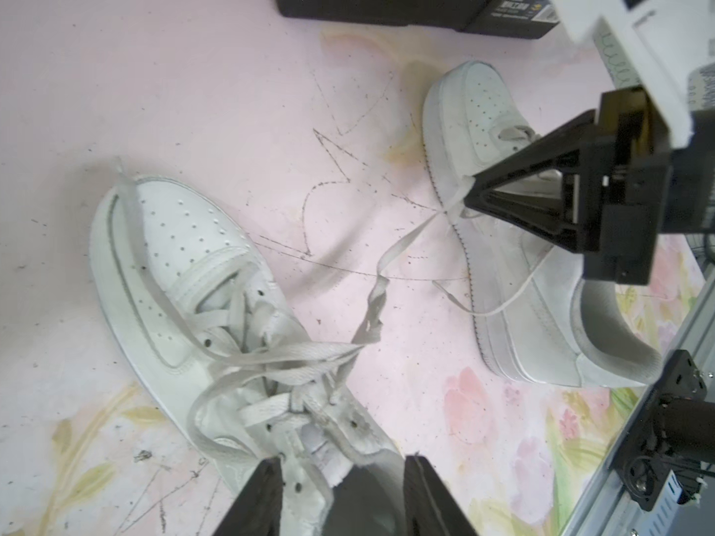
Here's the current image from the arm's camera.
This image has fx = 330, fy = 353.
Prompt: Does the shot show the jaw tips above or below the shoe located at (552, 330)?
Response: below

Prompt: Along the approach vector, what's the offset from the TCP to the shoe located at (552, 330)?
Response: 14.9 cm

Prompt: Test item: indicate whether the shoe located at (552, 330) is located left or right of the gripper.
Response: right

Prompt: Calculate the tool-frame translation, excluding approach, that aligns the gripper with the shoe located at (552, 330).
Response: right 15.8 cm and down 5.2 cm

